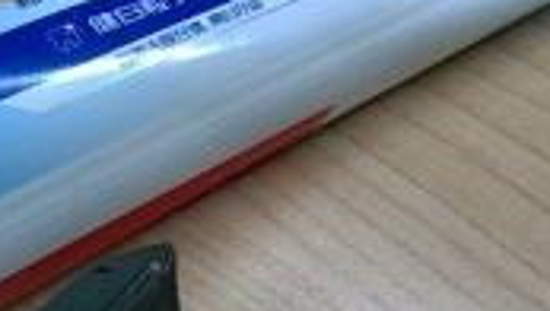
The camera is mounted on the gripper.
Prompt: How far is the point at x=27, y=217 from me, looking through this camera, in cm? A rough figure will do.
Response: roughly 10cm

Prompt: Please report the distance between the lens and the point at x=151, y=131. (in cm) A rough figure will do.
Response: roughly 11cm

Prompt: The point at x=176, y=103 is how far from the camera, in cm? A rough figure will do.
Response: roughly 11cm

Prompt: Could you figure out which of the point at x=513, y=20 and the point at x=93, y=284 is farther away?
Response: the point at x=513, y=20

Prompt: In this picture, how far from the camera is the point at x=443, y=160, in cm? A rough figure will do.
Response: roughly 12cm

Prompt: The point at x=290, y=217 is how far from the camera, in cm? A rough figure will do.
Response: roughly 12cm

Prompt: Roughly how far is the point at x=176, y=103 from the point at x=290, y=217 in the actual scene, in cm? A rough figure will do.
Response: roughly 3cm

